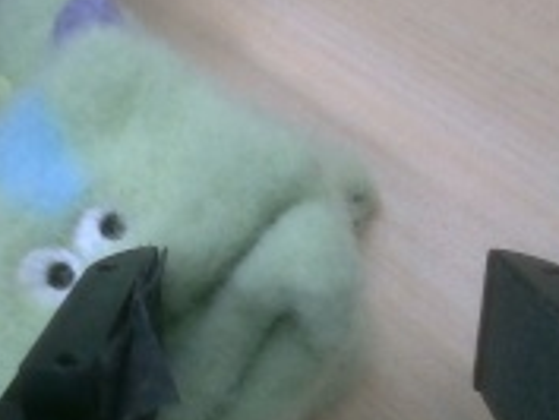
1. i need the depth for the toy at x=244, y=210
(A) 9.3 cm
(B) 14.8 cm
A
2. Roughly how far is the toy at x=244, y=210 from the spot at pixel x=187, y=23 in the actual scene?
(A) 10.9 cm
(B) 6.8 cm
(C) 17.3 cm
A
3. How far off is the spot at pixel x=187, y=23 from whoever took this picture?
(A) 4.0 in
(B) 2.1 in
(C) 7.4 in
C
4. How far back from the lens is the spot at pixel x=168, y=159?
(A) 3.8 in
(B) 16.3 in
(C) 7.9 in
A
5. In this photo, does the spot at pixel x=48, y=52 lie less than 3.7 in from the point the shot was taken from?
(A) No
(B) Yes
A
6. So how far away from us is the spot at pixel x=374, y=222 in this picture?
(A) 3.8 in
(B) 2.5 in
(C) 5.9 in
C
